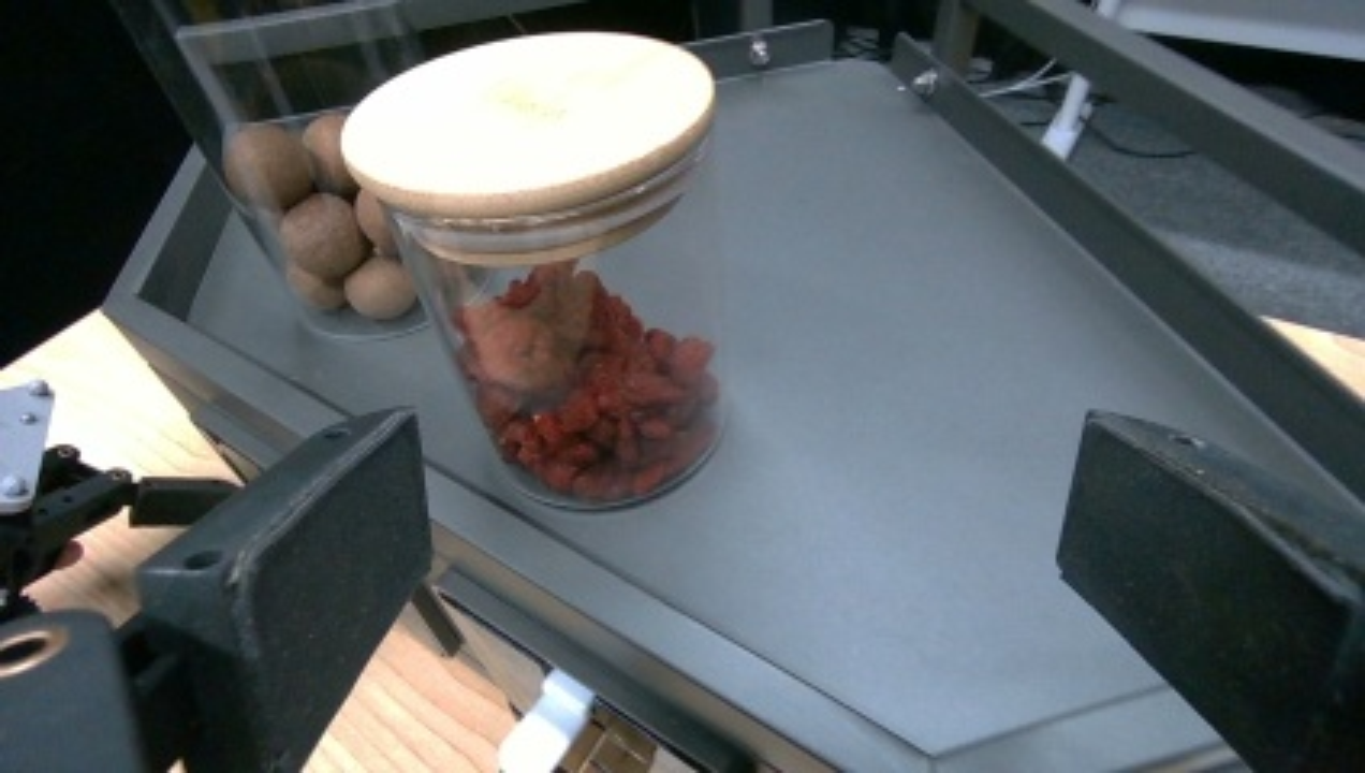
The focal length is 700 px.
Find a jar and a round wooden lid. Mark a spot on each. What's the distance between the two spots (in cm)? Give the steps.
Jar: pixel (268, 66), depth ~ 16.3 cm
Round wooden lid: pixel (529, 124), depth ~ 11.9 cm
Offset across the image ~ 7.7 cm
Depth offset = 16.3 - 11.9 = 4.4 cm
Straight-line distance = sqrt(offset across the image**2 + depth offset**2) = sqrt(7.7**2 + 4.4**2) = 8.9 cm
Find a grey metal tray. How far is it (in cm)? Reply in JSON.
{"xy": [822, 610], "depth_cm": 14.6}
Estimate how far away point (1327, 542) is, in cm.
6.1
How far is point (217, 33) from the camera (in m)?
0.156
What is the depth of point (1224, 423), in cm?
17.1
